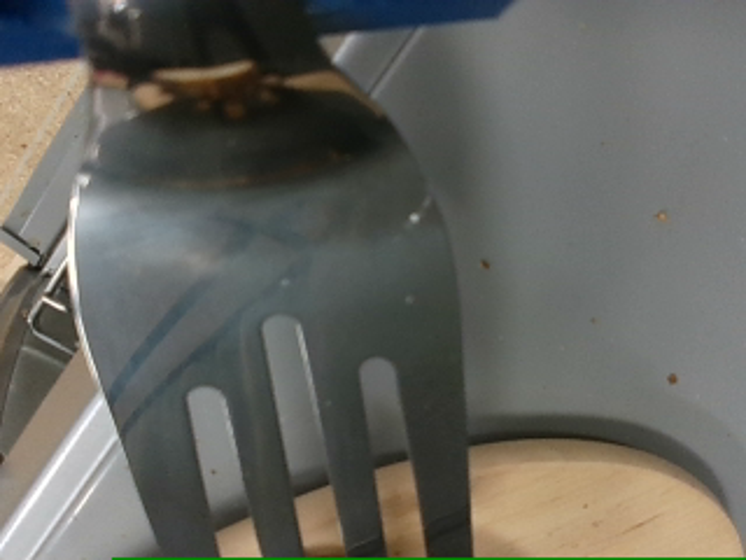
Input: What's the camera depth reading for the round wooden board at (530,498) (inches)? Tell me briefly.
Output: Roughly 6 in from the viewpoint.
